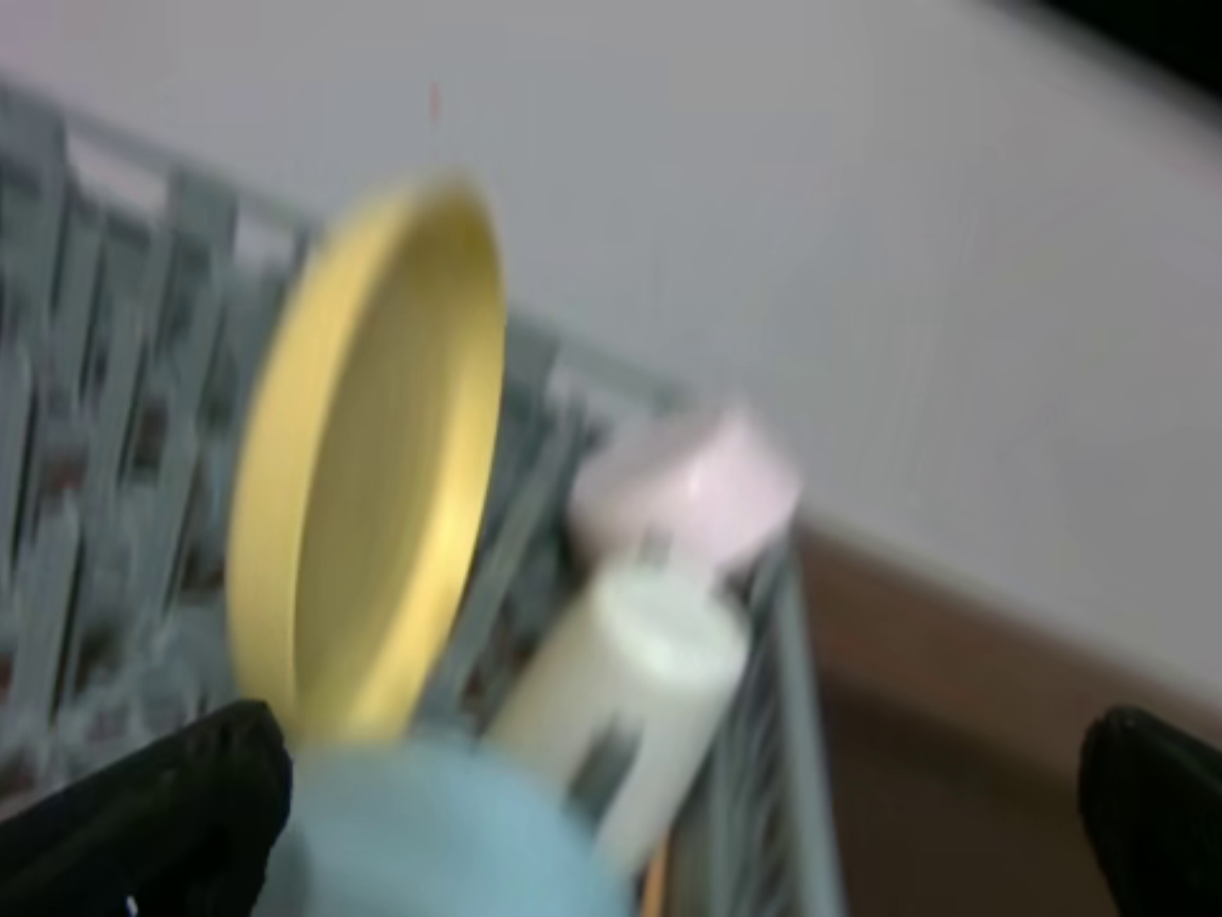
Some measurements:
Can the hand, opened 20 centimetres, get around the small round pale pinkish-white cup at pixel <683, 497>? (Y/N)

Y

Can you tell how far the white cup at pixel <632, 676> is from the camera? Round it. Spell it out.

Twenty-six centimetres

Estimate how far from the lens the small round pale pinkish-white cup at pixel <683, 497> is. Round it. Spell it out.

Thirty-seven centimetres

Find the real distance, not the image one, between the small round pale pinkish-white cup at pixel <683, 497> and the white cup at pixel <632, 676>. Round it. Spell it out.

Twelve centimetres

